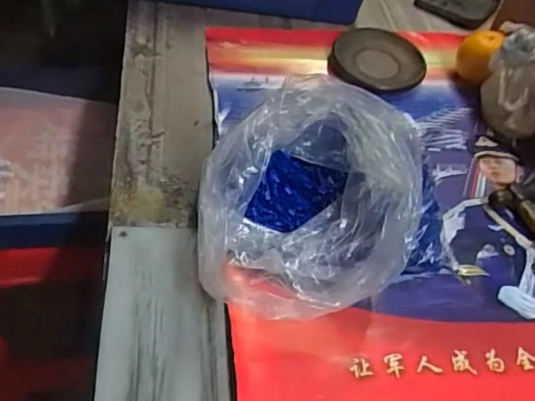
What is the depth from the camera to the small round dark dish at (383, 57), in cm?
60.5
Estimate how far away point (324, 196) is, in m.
0.34
